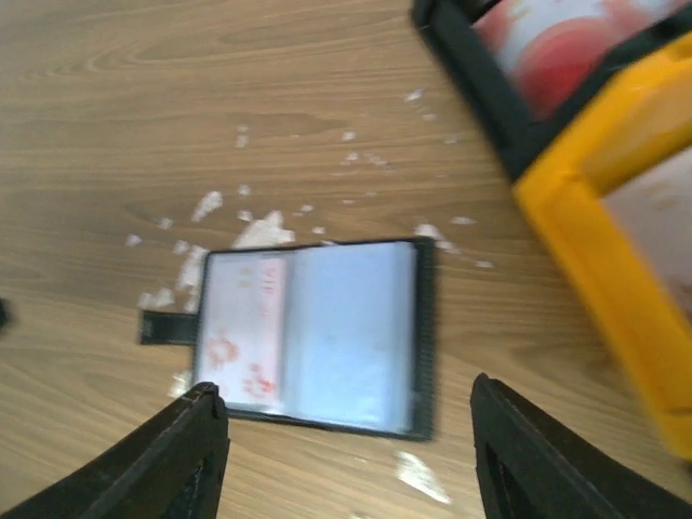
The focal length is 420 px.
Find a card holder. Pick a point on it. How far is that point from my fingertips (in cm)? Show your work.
Where the fingertips would meet: pixel (349, 406), depth ≈ 9.6 cm
Card holder: pixel (325, 346), depth ≈ 23.0 cm
Ahead = object depth - fingertip depth = 23.0 - 9.6 = 13.4 cm
Right of the fingertips ≈ -1.2 cm
Down from the fingertips ≈ 1.3 cm
Straight-line distance = √(ahead² + right² + down²) = √(13.4² + (-1.2)² + 1.3²) = 13.5 cm
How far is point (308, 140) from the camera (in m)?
0.280
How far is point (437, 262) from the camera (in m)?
0.227
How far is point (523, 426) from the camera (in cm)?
7.1
